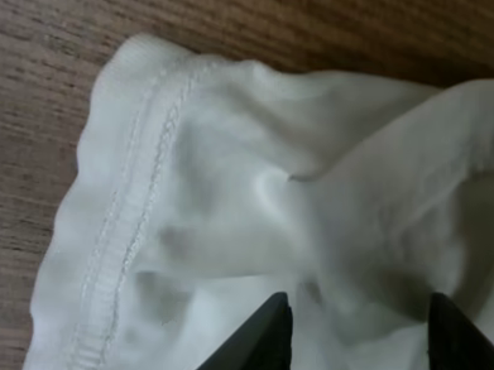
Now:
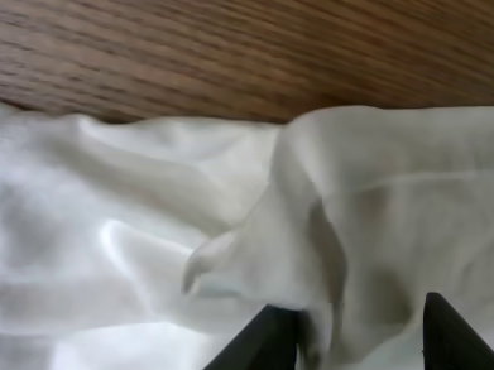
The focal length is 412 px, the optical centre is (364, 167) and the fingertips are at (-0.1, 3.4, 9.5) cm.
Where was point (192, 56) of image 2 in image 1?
[356, 10]
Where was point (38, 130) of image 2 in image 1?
[221, 74]
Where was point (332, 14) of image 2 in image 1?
out of view
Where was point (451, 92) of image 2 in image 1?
out of view
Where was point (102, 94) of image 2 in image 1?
[265, 43]
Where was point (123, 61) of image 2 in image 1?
[290, 10]
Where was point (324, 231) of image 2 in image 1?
[463, 205]
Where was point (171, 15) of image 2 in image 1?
out of view
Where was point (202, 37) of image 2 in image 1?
out of view
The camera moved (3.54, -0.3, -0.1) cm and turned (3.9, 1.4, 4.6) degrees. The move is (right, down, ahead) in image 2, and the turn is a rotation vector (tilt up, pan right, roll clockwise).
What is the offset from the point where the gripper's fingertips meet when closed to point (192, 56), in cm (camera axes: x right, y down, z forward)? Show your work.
Match in image 1: (356, 10)
Lens distortion: small
With the camera's turn undone = (356, 10) rotated by (-3.9, -1.4, -4.6) degrees = (335, 43)
Shift in x = 335 - 192 = 143 px
Pixels from centre = 335 - 364 = -29 px
Depth = (focal length * move right - pixels from centre * move ahead) / shift = (412 * 3.54 - (-29) * (-0.1)) / 143 = (1458.48 - 2.9) / 143 = 1455.58 / 143 = 10.2 cm
Right of the camera = (x - centre x) * depth / focal length = (192 - 364) * 10.2 / 412 = -4.3 cm
Down from the camera = (y - centre y) * depth / focal length = (56 - 167) * 10.2 / 412 = -2.7 cm
From the fingertips = (right, down, depth) - fingertips = (-4.3, -2.7, 10.2) - (-0.1, 3.4, 9.5) = (-4.2, -6.1, 0.7) cm
If I closed now, would that point be between the fingertips? no
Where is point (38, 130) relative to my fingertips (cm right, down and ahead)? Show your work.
Match in image 1: (221, 74)
Lens distortion: small
With the camera's turn undone = (221, 74) rotated by (-3.9, -1.4, -4.6) degrees = (206, 114)
Shift in x = 206 - 38 = 168 px
Pixels from centre = 206 - 364 = -158 px
Depth = (focal length * move right - pixels from centre * move ahead) / shift = (412 * 3.54 - (-158) * (-0.1)) / 168 = (1458.48 - 15.8) / 168 = 1442.68 / 168 = 8.6 cm
Right of the camera = (x - centre x) * depth / focal length = (38 - 364) * 8.6 / 412 = -6.8 cm
Down from the camera = (y - centre y) * depth / focal length = (130 - 167) * 8.6 / 412 = -0.8 cm
From the fingertips = (right, down, depth) - fingertips = (-6.8, -0.8, 8.6) - (-0.1, 3.4, 9.5) = (-6.7, -4.2, -0.9) cm
If I closed now, would that point be between the fingertips? no
